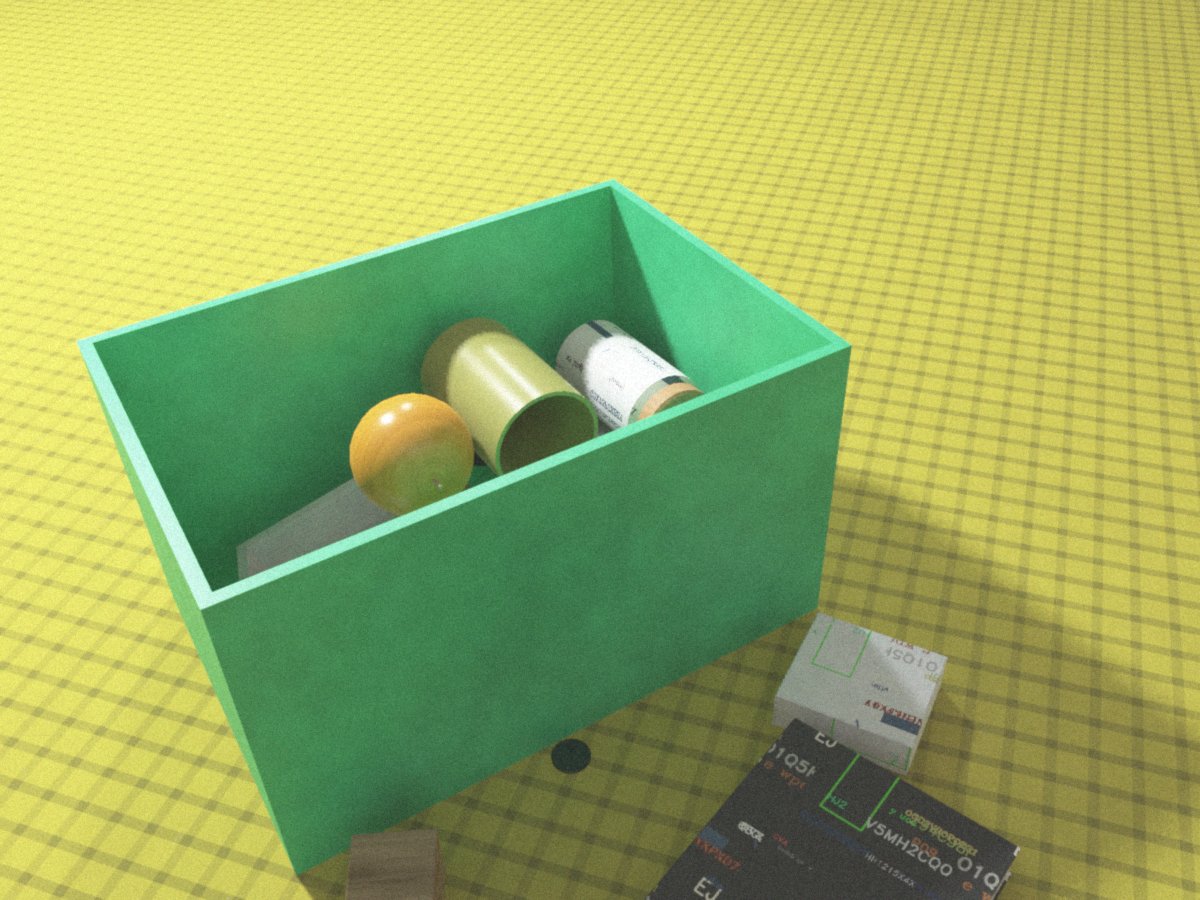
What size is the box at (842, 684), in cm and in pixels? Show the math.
Physical span ≈ 8.7 cm
Edges: (791, 664), (928, 717)
Span in pixels = sqrt((928 - 791)^2 + (717 - 664)^2) = 147 px
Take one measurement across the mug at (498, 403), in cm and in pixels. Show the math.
Physical span ≈ 6.6 cm
Edges: (469, 430), (544, 362)
Span in pixels = sqrt((544 - 469)^2 + (430 - 362)^2) = 101 px
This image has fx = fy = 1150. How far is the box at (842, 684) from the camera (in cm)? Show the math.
Distance from the camera = focal length * physical span / span in pixels = 1150 * 8.7 / 147 = 68.1 cm
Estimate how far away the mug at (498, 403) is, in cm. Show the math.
Distance from the camera = focal length * physical span / span in pixels = 1150 * 6.6 / 101 = 75.1 cm
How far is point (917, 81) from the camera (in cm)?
152.6
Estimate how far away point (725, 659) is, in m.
0.768
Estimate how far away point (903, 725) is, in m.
0.686
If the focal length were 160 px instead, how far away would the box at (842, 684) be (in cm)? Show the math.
Distance from the camera = focal length * physical span / span in pixels = 160 * 8.7 / 147 = 9.5 cm
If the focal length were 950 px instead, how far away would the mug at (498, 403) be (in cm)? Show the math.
Distance from the camera = focal length * physical span / span in pixels = 950 * 6.6 / 101 = 62.1 cm
